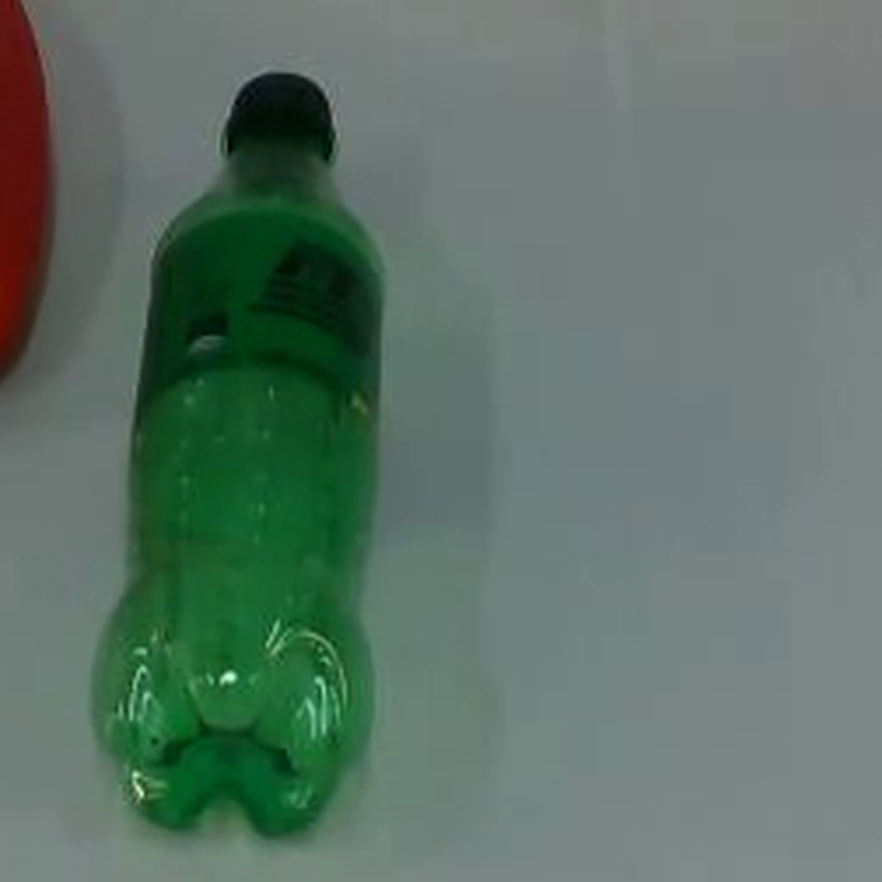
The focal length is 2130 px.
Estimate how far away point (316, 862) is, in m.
0.480
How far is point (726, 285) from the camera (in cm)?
59.9
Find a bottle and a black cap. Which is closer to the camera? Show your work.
Bottle: at (236, 656), depth ~ 45.4 cm
Black cap: at (281, 106), depth ~ 59.5 cm
Comparison: 45.4 < 59.5
Answer: bottle
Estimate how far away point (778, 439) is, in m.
0.560
